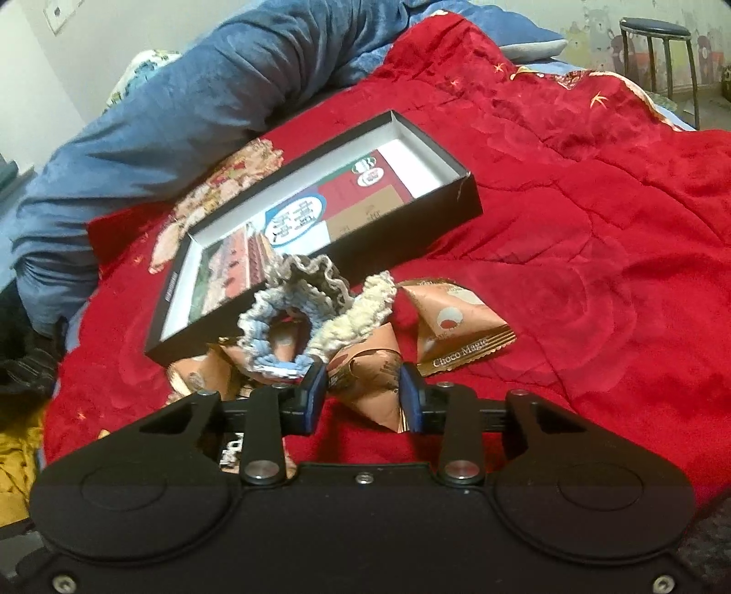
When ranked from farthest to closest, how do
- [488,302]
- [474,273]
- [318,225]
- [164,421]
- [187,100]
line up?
[187,100]
[318,225]
[474,273]
[488,302]
[164,421]

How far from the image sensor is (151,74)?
68.6cm

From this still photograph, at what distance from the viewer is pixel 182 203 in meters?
0.649

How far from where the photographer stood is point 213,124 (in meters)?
0.594

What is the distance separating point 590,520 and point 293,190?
424 mm

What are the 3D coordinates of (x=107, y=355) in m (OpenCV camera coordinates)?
(-0.363, 0.095, 0.375)

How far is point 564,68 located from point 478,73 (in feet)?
0.606

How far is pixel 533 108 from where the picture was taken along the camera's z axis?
0.299 m

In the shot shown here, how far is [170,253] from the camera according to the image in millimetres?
500

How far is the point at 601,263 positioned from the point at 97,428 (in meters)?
0.519

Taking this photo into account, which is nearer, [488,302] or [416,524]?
[416,524]

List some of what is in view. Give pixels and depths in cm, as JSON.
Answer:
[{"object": "snack packets", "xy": [457, 320], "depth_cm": 17.3}, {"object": "triangular packet", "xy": [366, 379], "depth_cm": 13.7}, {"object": "scrunchies", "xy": [292, 320], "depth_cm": 21.9}, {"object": "red blanket", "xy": [571, 229], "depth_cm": 20.2}, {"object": "black box", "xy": [470, 192], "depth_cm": 22.7}]

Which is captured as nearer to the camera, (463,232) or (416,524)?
(416,524)

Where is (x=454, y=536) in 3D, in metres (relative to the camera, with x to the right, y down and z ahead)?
(0.014, 0.037, 0.040)

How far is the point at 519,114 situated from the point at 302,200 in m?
0.265

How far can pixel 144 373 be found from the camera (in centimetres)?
31.6

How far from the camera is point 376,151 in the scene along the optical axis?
1.254 feet

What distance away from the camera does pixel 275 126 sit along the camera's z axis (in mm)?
714
